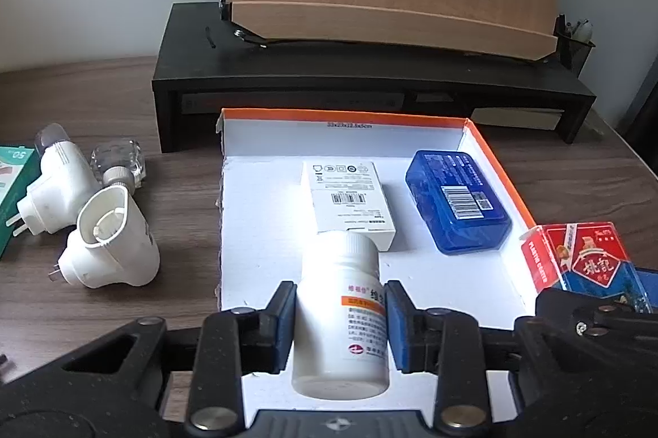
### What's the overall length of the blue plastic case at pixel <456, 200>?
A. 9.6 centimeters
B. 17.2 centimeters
A. 9.6 centimeters

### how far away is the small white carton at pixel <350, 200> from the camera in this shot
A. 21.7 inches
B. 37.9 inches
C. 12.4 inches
C. 12.4 inches

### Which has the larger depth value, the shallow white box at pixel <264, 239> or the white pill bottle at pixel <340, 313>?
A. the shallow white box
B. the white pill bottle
A. the shallow white box

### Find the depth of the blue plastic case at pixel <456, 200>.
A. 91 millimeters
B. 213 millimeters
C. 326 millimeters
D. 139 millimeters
C. 326 millimeters

